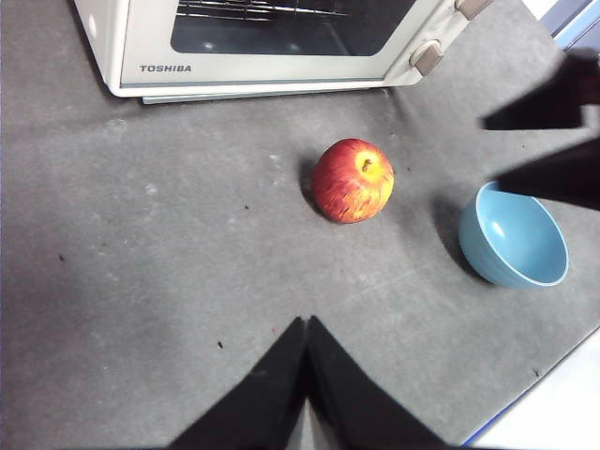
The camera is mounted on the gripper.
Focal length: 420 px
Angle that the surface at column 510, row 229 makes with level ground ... 60°
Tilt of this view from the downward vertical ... 38°
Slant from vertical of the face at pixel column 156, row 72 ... 1°
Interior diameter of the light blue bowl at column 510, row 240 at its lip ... 11.0 centimetres
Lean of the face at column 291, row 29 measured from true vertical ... 85°
